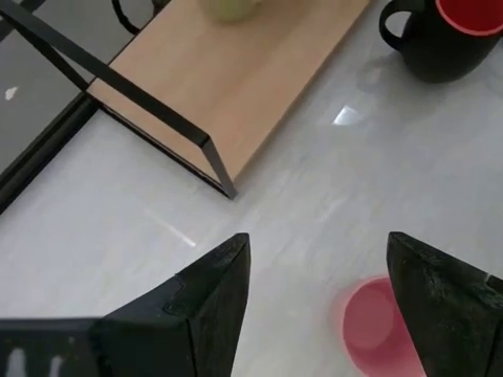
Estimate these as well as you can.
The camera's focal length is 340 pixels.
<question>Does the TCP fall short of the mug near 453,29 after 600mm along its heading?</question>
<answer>No.</answer>
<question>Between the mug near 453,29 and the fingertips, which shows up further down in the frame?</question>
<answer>The fingertips.</answer>
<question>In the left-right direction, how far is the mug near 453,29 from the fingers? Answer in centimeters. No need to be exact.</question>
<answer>16cm right.</answer>
